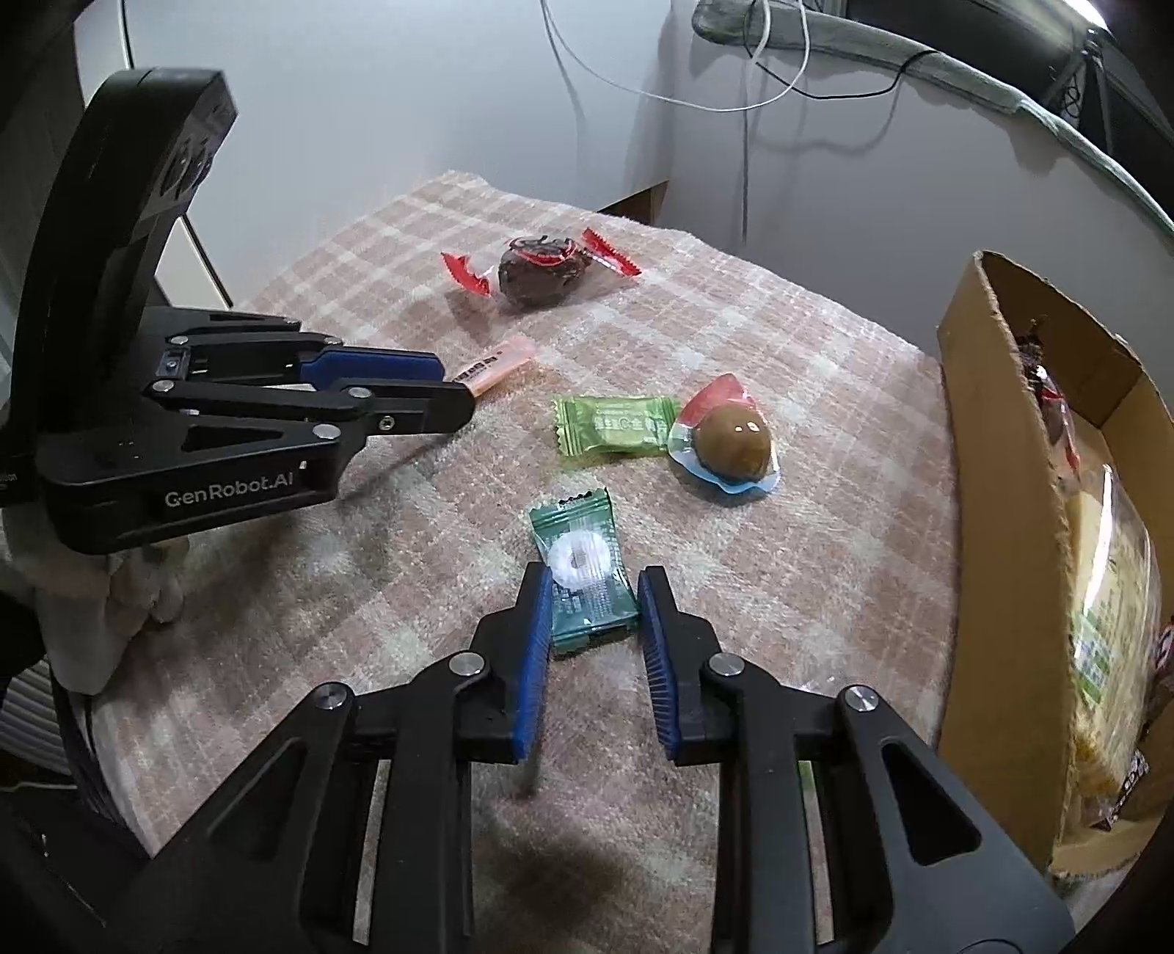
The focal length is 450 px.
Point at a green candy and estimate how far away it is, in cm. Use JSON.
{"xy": [593, 425], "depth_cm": 15.1}
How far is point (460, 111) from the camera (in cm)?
30.7
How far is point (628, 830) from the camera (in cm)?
8.7
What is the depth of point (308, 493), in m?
0.09
